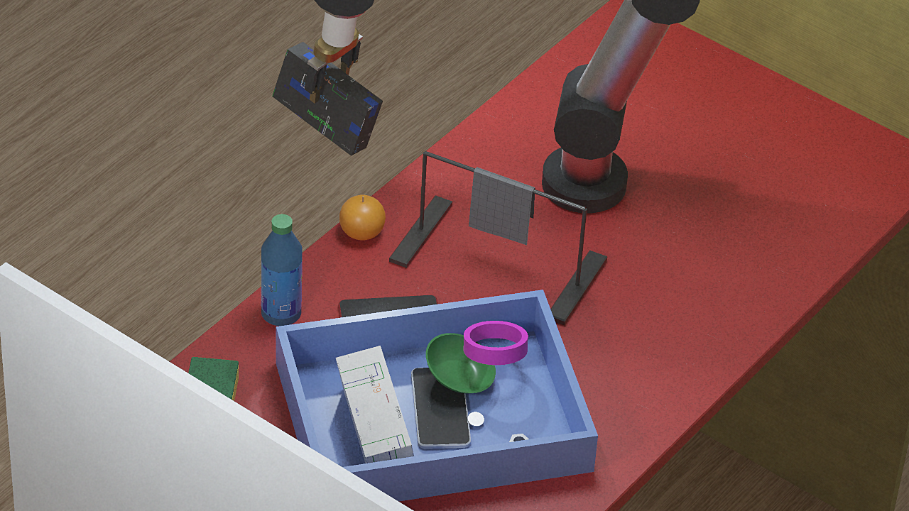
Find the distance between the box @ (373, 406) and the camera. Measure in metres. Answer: The box @ (373, 406) sits about 4.33 m away.
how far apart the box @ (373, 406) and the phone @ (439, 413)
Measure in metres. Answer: They're about 0.13 m apart.
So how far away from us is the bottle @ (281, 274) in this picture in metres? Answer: Close to 4.47 m.
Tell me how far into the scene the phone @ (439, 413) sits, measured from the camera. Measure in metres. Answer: Looks like 4.41 m.
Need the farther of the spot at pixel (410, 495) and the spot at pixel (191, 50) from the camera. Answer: The spot at pixel (191, 50) is the more distant one.
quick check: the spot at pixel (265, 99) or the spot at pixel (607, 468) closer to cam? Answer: The spot at pixel (607, 468) is closest.
